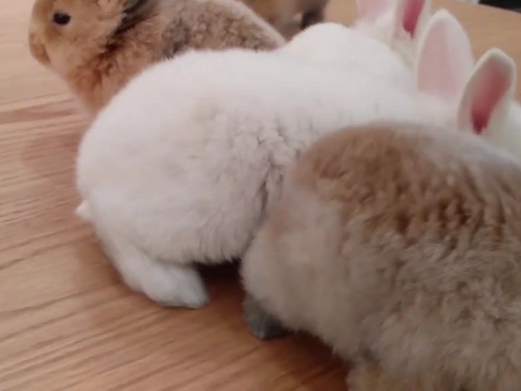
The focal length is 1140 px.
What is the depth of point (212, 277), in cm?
48.2
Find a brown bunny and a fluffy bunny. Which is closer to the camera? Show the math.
Brown bunny: at (131, 20), depth ≈ 59.4 cm
Fluffy bunny: at (237, 148), depth ≈ 43.7 cm
Depths: 43.7 < 59.4
Closer: fluffy bunny
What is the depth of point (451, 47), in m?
0.475
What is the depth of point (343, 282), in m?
0.387
